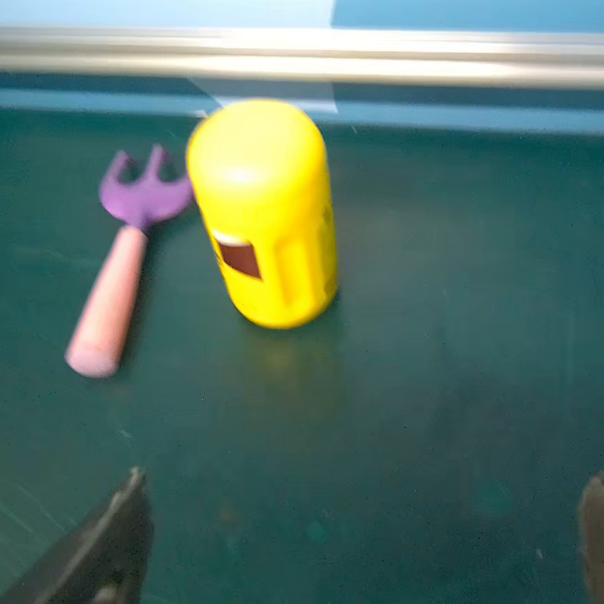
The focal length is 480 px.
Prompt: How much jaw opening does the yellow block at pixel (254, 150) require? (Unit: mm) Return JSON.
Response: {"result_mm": 69}

